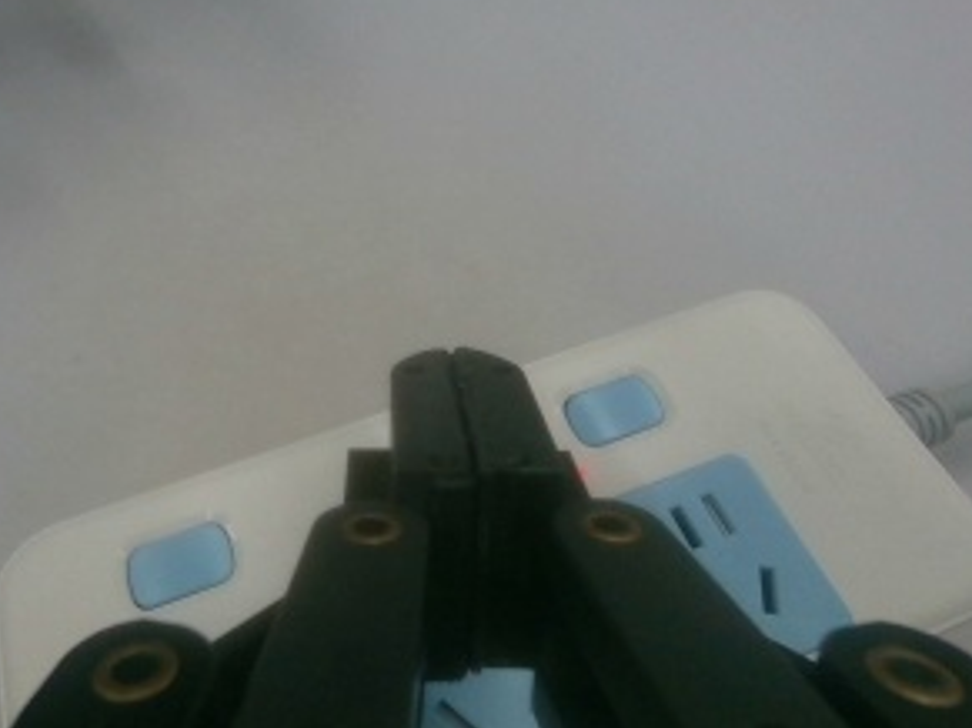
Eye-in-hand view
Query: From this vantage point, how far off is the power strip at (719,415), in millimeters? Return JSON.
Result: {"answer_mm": 137}
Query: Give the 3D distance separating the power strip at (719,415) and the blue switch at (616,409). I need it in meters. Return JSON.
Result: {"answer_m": 0.02}
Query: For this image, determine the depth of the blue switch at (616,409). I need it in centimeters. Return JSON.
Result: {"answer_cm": 14}
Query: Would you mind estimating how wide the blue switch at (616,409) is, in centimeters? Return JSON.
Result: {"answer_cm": 1}
